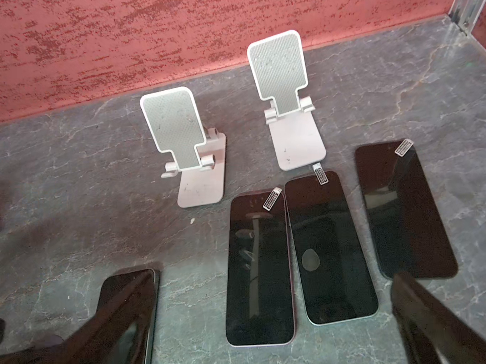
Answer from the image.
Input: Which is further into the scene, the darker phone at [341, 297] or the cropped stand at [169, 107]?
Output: the cropped stand
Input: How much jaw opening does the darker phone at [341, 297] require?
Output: 6.9 centimetres
